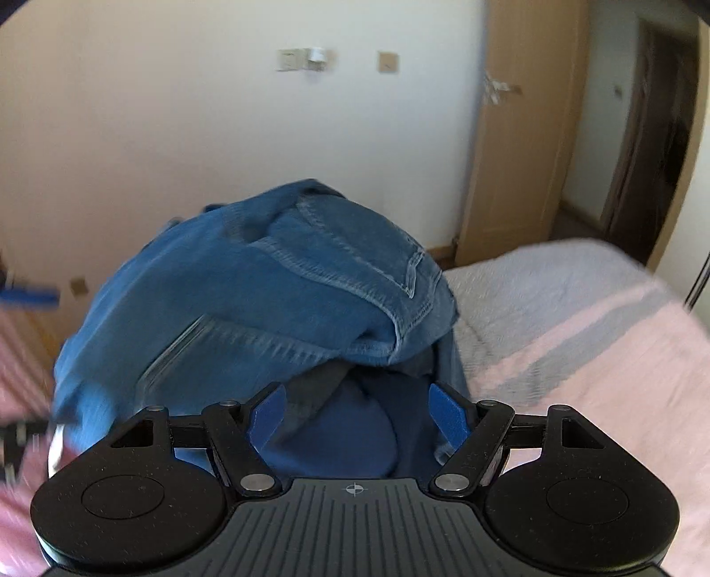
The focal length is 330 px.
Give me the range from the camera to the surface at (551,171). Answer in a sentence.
Measured from the camera, the surface at (551,171) is 123.3 cm away.

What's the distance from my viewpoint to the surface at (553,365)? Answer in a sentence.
The z-distance from the camera to the surface at (553,365) is 37.7 cm.

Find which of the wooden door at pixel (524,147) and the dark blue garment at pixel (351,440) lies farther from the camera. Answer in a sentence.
Between the wooden door at pixel (524,147) and the dark blue garment at pixel (351,440), the object deeper in the scene is the wooden door.

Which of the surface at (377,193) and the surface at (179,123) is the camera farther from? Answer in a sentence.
When the surface at (377,193) and the surface at (179,123) are compared by camera distance, the farther is the surface at (377,193).

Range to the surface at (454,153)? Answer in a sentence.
Relative to the camera, the surface at (454,153) sits at a depth of 113.5 cm.

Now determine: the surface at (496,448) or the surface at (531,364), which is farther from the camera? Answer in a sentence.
From the camera's viewpoint, the farther of the surface at (496,448) and the surface at (531,364) is the surface at (531,364).

